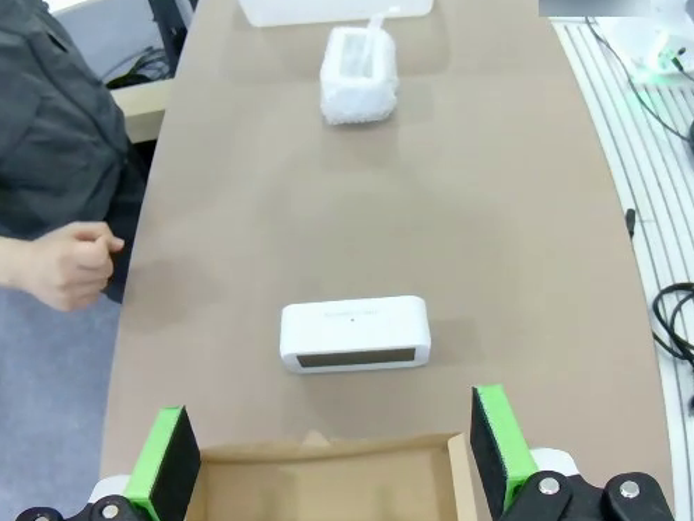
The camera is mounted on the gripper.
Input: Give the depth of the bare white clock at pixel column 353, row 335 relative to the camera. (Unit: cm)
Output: I'd say 44.2 cm.
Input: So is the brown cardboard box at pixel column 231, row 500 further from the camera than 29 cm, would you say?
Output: Yes
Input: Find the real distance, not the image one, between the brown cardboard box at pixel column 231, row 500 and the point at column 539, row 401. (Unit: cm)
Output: ~31.9 cm
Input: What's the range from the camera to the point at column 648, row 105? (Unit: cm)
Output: Approximately 79.8 cm.
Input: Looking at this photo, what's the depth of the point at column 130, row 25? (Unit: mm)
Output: The point at column 130, row 25 sits about 2260 mm away.
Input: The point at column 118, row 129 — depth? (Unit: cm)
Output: 76.3 cm from the camera.
